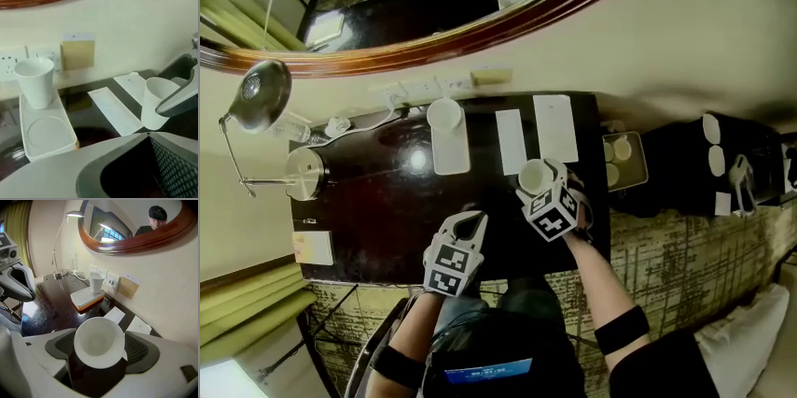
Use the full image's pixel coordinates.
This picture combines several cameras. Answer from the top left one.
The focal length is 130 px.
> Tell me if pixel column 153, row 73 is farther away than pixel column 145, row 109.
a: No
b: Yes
b
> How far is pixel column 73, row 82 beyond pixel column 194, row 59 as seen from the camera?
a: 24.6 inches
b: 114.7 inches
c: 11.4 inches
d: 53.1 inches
c
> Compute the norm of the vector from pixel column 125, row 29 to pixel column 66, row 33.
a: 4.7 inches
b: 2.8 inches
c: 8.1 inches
c
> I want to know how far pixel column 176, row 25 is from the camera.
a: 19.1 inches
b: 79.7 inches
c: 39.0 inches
a
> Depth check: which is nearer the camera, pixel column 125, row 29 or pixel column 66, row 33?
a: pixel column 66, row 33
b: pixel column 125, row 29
a
